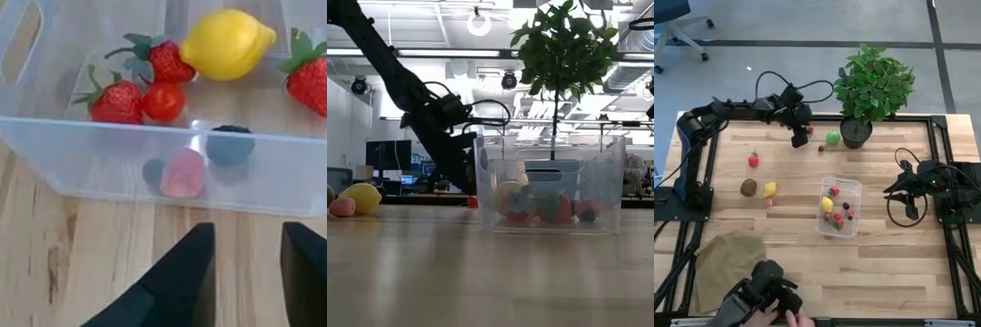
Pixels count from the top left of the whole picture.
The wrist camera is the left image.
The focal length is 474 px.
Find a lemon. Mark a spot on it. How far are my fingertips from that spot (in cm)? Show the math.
Where the fingertips would meet: at (256, 243), depth ≈ 10.9 cm
Lemon: at (227, 45), depth ≈ 27.6 cm
Forward = object depth - fingertip depth = 27.6 - 10.9 = 16.7 cm
Right of the fingertips ≈ 0.0 cm
Down from the fingertips ≈ -8.7 cm
Distance = √(forward² + right² + down²) = √(16.7² + 0.0² + (-8.7)²) = 18.8 cm
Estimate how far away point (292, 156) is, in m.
0.21
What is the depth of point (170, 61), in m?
0.30
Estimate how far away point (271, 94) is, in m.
0.31
